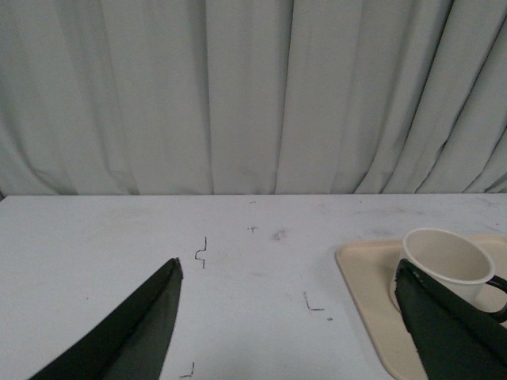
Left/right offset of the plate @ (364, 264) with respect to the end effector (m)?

Should be 0.153 meters right.

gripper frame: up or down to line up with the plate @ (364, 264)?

It's down in the gripper's frame.

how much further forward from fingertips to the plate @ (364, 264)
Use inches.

Still 10.6 inches.

